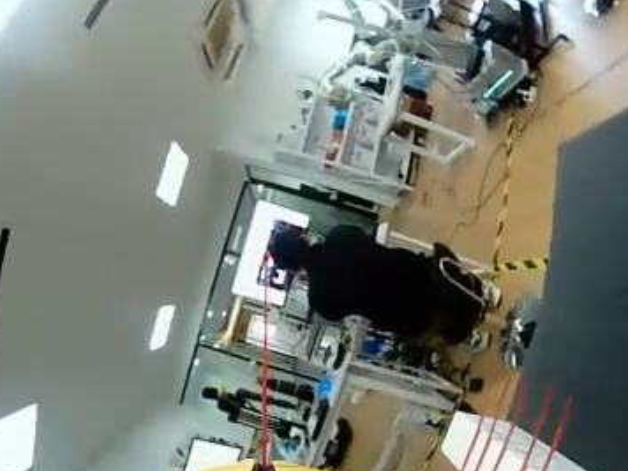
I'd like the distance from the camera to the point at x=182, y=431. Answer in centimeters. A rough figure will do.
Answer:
469
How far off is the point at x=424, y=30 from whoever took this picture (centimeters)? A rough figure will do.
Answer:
240
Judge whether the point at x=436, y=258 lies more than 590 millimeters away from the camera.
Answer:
Yes.
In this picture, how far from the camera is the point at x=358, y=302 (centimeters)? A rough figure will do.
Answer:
162
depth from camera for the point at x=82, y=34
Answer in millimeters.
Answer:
1629
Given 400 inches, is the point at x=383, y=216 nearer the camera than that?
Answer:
Yes.
